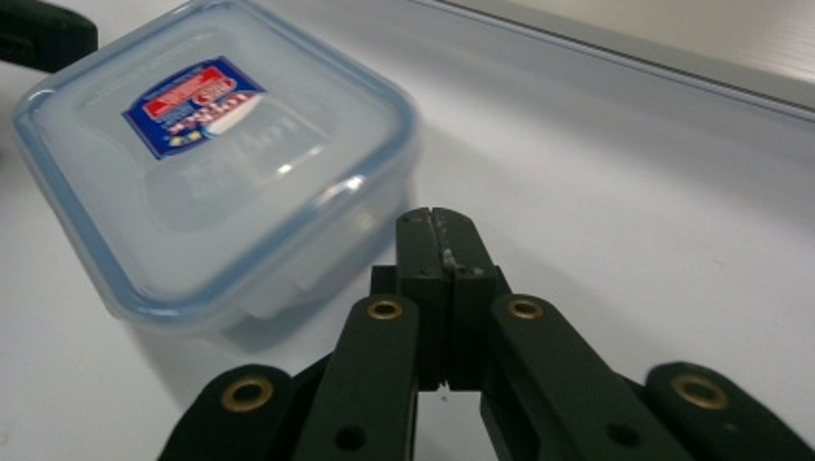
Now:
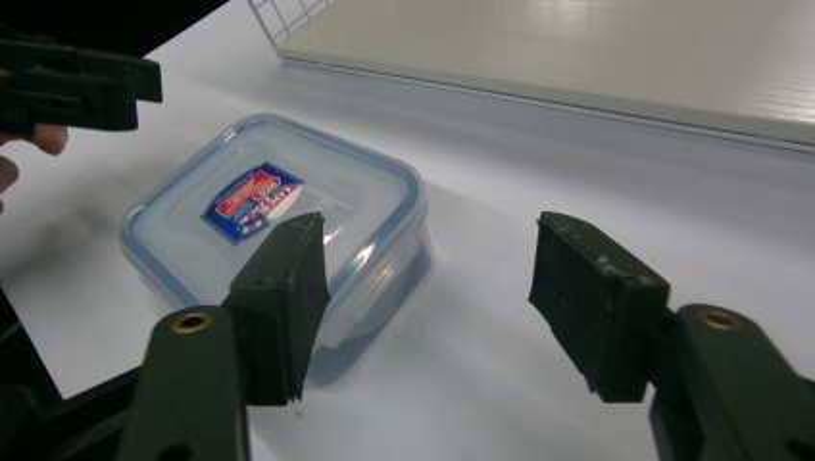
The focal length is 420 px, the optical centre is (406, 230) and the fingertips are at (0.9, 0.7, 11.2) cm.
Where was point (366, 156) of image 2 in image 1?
[353, 72]
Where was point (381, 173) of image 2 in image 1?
[369, 98]
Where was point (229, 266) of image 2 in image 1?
[145, 184]
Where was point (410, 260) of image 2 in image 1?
[386, 216]
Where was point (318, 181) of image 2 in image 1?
[284, 93]
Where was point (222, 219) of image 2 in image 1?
[148, 122]
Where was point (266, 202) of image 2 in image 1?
[210, 109]
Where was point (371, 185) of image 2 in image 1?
[353, 110]
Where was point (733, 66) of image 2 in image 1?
out of view
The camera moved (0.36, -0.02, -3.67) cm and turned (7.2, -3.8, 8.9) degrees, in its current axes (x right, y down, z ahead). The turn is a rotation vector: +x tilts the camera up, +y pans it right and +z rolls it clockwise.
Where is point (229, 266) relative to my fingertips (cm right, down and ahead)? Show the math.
In image 1: (145, 184)
Lens distortion: small
Without the rotation = (145, 184) rotated by (-7.2, 3.8, -8.9) degrees = (182, 275)
Disparity in x = 182 − 229 = -47 px
Pixels from centre = 182 − 406 = -224 px
Depth = (focal length × move right − pixels from centre × move ahead) / disparity = (420 × 0.36 − (-224) × (-3.67)) / (-47) = (151.2 − 822.08) / (-47) = -670.88 / (-47) = 14.3 cm
Right of the camera = (x − centre x) × depth / focal length = (229 − 406) × 14.3 / 420 = -6.0 cm
Down from the camera = (y − centre y) × depth / focal length = (266 − 230) × 14.3 / 420 = 1.2 cm
From the fingertips = (right, down, depth) − fingertips = (-6.0, 1.2, 14.3) − (0.9, 0.7, 11.2) = (-6.9, 0.5, 3.1) cm
If I closed now, would that point be between the fingertips? no
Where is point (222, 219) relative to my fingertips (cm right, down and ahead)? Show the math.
In image 1: (148, 122)
Lens distortion: small
Without the rotation = (148, 122) rotated by (-7.2, 3.8, -8.9) degrees = (180, 216)
Disparity in x = 180 − 222 = -42 px
Pixels from centre = 180 − 406 = -226 px
Depth = (focal length × move right − pixels from centre × move ahead) / disparity = (420 × 0.36 − (-226) × (-3.67)) / (-42) = (151.2 − 829.42) / (-42) = -678.22 / (-42) = 16.1 cm
Right of the camera = (x − centre x) × depth / focal length = (222 − 406) × 16.1 / 420 = -7.1 cm
Down from the camera = (y − centre y) × depth / focal length = (219 − 230) × 16.1 / 420 = -0.4 cm
From the fingertips = (right, down, depth) − fingertips = (-7.1, -0.4, 16.1) − (0.9, 0.7, 11.2) = (-8.0, -1.1, 4.9) cm
If I closed now, would that point be between the fingertips? no
